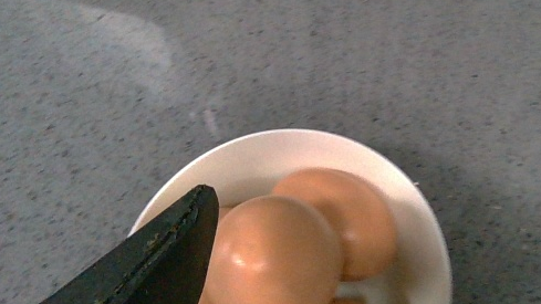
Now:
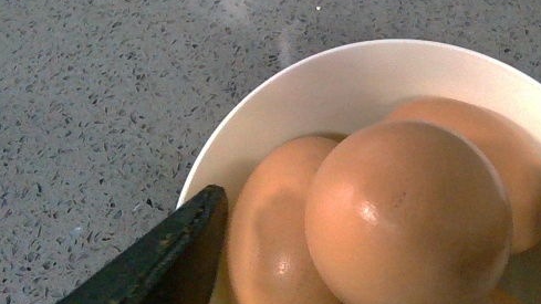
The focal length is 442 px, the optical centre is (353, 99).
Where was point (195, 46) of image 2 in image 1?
[122, 140]
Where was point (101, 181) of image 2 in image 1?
[44, 266]
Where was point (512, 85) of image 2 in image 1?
[357, 155]
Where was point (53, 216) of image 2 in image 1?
[2, 301]
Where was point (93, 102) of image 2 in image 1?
[32, 198]
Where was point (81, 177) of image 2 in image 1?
[26, 265]
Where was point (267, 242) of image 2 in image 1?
hidden
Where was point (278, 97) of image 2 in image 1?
[188, 183]
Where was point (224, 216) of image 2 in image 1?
on the gripper
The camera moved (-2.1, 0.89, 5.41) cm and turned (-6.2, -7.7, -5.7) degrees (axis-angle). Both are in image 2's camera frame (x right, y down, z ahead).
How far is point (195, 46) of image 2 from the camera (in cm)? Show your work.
In image 1: (122, 140)
Lens distortion: small
With the camera's turn undone = (122, 140) rotated by (6.2, 7.7, 5.7) degrees = (193, 72)
Shift in y = 72 - 46 = 26 px
Pixels from centre = 72 - 99 = -27 px
Depth = (focal length × move down - pixels from centre × move ahead) / shift = (442 × 0.89 - (-27) × 5.41) / 26 = (393.38 - (-146.07)) / 26 = 539.45 / 26 = 20.7 cm
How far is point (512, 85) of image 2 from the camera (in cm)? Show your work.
In image 1: (357, 155)
Lens distortion: small
With the camera's turn undone = (357, 155) rotated by (6.2, 7.7, 5.7) degrees = (413, 110)
Shift in x = 413 - 512 = -99 px
Pixels from centre = 413 - 353 = 60 px
Depth = (focal length × move right - pixels from centre × move ahead) / shift = (442 × (-2.1) - 60 × 5.41) / (-99) = (-928.2 - 324.6) / (-99) = -1252.8 / (-99) = 12.7 cm
